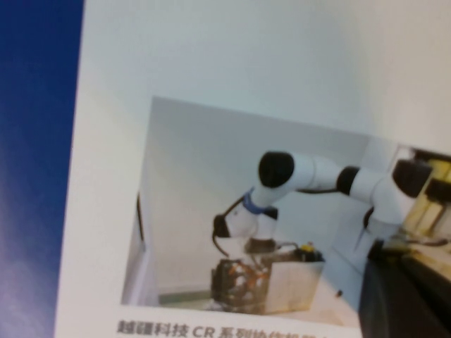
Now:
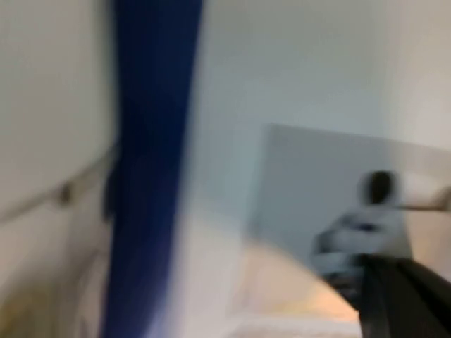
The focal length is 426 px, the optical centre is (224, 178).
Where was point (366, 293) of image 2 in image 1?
on the gripper
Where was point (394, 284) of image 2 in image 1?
on the gripper
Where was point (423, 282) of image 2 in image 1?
on the gripper
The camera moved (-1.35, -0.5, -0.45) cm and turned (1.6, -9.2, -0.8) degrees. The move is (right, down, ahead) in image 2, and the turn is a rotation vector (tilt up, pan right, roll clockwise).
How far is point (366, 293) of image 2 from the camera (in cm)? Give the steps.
Match in image 1: it moves with the camera, so can't triangulate
Depth ≈ 11.4 cm
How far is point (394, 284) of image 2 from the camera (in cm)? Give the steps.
Match in image 1: it moves with the camera, so can't triangulate
Depth ≈ 10.0 cm
